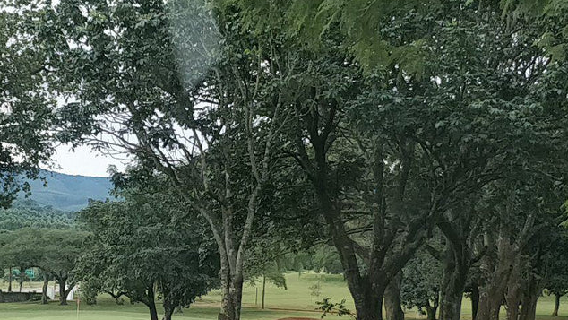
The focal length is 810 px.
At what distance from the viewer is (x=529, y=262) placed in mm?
41057

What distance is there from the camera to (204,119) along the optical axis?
18.5 meters

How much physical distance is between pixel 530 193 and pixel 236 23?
11.0m

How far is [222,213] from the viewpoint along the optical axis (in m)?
18.9

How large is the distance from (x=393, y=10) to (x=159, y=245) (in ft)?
84.5

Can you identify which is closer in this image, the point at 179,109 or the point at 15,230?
the point at 179,109

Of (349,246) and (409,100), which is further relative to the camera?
(349,246)

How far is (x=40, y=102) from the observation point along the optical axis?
19863 millimetres

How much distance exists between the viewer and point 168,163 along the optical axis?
19.2 meters

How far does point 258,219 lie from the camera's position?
21921 millimetres

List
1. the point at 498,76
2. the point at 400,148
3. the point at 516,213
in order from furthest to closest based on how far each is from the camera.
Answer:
the point at 516,213 > the point at 400,148 > the point at 498,76

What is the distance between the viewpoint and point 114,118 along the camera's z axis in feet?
60.5

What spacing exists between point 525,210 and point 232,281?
462 inches

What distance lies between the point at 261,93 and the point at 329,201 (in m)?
5.60

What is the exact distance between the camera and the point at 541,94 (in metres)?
15.8

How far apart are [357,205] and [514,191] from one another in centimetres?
547

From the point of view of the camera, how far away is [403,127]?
58.1 ft

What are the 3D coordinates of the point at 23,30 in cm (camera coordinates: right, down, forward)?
(-638, -318, 1926)

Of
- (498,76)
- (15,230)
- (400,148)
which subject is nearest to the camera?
(498,76)

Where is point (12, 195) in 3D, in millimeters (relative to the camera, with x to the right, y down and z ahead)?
(-7321, 960, 21024)

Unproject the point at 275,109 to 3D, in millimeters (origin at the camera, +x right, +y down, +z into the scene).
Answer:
(-215, -1115, 18109)

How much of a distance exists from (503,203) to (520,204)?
113 centimetres

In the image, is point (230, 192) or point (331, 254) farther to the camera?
point (331, 254)
